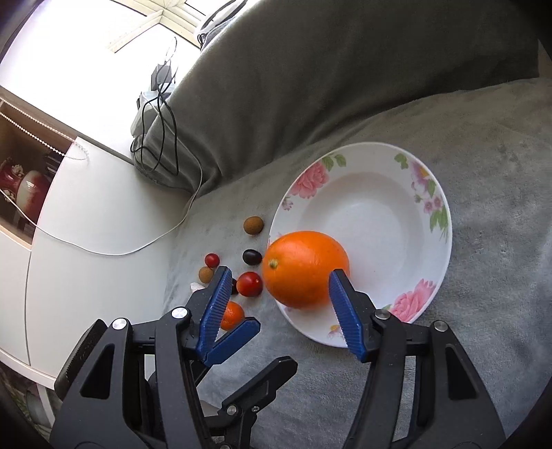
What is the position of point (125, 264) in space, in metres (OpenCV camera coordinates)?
(-0.374, 0.113, 0.416)

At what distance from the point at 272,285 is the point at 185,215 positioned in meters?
0.445

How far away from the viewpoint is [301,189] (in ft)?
0.754

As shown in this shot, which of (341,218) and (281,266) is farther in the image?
(341,218)

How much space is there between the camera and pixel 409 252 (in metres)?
0.144

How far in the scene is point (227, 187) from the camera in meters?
0.406

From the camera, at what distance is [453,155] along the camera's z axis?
0.142 meters

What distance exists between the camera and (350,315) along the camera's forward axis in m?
0.080

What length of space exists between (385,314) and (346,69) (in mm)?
248

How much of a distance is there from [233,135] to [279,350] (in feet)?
1.060

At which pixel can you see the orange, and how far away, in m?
(304, 269), 0.139 m

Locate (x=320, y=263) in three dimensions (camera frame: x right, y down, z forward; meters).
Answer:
(0.029, 0.031, 0.141)

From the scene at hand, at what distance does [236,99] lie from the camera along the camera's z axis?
0.867 feet

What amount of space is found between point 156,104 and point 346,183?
39.3 cm

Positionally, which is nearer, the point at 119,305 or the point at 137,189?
the point at 119,305

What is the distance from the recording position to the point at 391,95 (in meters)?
0.205

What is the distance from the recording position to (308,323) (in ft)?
0.533

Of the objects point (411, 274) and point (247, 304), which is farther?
point (247, 304)
